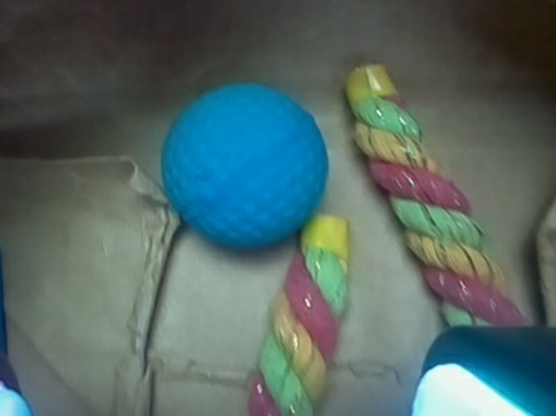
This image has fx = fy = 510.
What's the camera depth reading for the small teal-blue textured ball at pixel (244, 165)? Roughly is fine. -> about 110 mm
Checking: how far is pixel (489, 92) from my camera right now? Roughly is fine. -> about 158 mm
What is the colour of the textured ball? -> The textured ball is blue.
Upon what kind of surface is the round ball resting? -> The ball is resting on a creased, paper-like surface.
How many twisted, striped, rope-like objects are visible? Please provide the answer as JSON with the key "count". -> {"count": 2}
